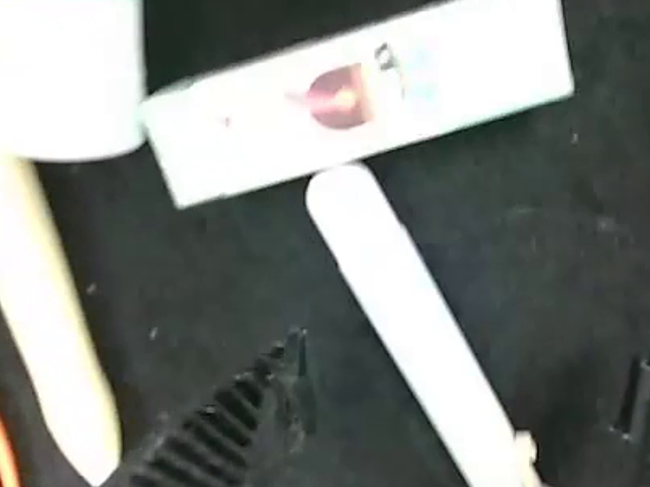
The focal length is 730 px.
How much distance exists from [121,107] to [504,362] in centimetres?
8.2

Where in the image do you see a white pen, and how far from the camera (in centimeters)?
(405,303), 12.5 centimeters

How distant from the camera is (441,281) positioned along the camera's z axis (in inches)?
5.23

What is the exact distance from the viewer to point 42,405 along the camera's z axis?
135 mm

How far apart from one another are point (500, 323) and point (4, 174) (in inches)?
3.46

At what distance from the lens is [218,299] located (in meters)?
0.13

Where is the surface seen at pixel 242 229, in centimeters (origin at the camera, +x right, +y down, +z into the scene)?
(-1.4, -0.2, 12.9)

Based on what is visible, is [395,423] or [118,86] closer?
[118,86]

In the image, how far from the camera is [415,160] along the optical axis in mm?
125

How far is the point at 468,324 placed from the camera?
0.14 meters

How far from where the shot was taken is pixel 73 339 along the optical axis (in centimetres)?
12.8

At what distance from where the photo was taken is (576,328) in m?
0.14

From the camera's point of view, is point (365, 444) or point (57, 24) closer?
point (57, 24)

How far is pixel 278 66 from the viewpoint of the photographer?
10.5cm

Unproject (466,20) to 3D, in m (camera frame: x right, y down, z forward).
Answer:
(0.020, -0.031, 0.102)

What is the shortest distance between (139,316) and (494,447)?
69 mm

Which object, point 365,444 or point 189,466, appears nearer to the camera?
point 189,466
